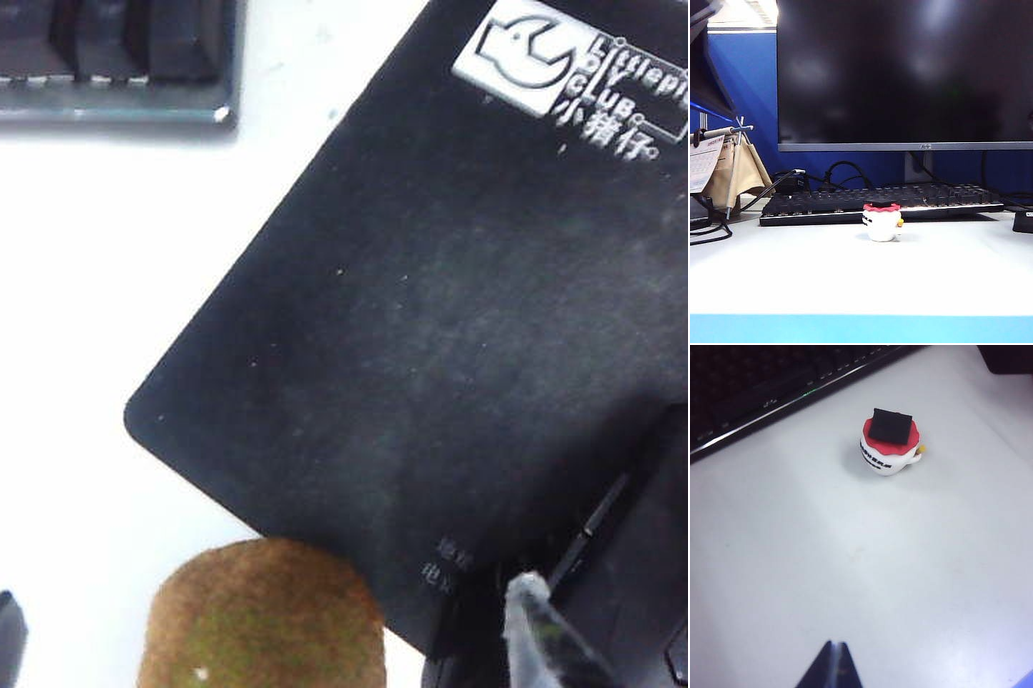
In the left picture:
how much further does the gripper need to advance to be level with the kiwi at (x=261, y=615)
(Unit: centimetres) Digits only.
2.3

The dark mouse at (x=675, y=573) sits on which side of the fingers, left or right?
right

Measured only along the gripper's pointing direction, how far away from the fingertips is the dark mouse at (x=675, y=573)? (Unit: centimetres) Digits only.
3.6

